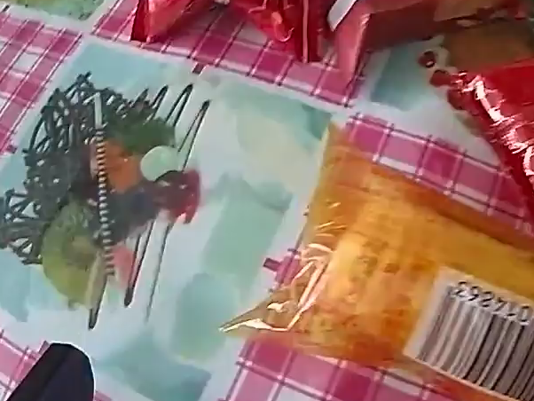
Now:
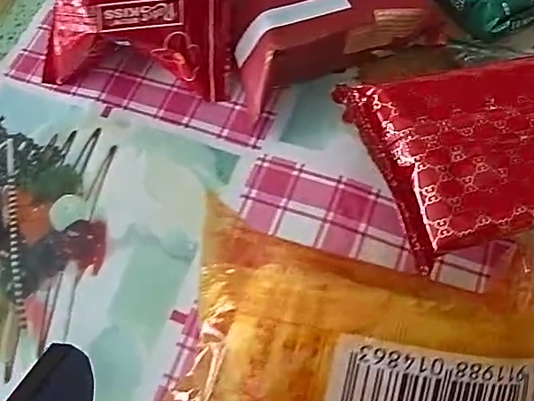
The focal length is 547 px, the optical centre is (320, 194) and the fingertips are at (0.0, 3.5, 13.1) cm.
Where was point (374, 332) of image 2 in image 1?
[471, 271]
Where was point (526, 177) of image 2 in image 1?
out of view
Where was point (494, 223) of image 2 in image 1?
out of view
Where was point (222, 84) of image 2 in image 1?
[315, 46]
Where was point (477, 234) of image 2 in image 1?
out of view
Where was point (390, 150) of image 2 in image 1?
[501, 136]
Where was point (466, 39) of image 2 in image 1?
out of view
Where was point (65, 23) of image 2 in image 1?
out of view
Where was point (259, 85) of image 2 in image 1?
[353, 47]
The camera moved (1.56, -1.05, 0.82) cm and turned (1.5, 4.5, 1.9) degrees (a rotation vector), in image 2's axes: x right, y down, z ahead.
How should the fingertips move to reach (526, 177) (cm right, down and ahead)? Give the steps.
In image 1: out of view, so can't triangulate
Depth ≈ 14.8 cm
Right of the camera ≈ 5.9 cm
Down from the camera ≈ -0.5 cm
From the fingertips = (right, down, depth) − fingertips = (5.9, -0.5, 14.8) − (0.0, 3.5, 13.1) = (5.9, -4.0, 1.7) cm
Is that point where the fingertips would close? no
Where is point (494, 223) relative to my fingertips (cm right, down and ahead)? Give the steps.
In image 1: out of view, so can't triangulate
Depth ≈ 14.2 cm
Right of the camera ≈ 4.7 cm
Down from the camera ≈ 0.8 cm
From the fingertips = (right, down, depth) − fingertips = (4.7, 0.8, 14.2) − (0.0, 3.5, 13.1) = (4.7, -2.7, 1.1) cm
Is that point where the fingertips would close? no
